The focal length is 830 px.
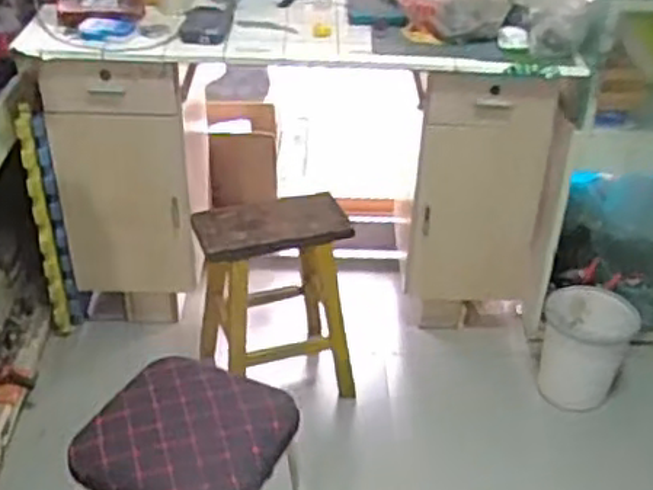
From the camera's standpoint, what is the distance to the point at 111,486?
1132mm

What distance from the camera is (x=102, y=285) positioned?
204.4 cm

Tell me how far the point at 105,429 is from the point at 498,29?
1145mm

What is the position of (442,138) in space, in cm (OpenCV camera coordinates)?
(25.5, -22.9, 183.2)

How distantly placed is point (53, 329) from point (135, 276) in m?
0.245

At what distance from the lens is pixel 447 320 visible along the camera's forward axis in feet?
6.907

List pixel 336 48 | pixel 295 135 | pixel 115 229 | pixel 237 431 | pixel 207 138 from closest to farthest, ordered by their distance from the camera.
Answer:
pixel 237 431
pixel 336 48
pixel 115 229
pixel 207 138
pixel 295 135

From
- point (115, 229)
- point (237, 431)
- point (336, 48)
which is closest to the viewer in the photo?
point (237, 431)

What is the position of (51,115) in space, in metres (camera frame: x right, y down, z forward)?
(-0.571, -0.266, 1.793)

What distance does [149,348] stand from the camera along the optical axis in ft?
6.963

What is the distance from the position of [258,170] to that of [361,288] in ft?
1.398

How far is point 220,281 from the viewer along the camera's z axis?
72.09 inches

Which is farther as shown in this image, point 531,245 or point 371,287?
point 371,287

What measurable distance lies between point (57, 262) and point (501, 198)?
104.9 cm

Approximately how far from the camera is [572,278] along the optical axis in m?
2.083

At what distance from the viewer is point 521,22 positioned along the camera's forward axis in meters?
1.863

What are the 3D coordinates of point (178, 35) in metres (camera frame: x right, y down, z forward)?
(-0.301, -0.423, 1.759)

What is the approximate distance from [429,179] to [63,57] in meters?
0.805

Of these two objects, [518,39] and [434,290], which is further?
[434,290]

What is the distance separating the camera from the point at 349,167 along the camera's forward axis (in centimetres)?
278.9

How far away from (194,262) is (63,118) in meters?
0.434

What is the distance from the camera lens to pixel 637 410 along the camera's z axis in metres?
1.935

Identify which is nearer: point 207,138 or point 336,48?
point 336,48
